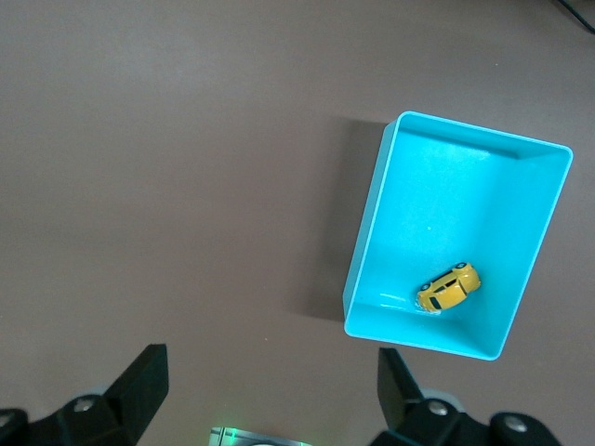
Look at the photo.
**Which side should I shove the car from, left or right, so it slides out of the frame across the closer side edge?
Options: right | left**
left

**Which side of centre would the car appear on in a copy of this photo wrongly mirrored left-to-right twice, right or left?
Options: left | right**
right

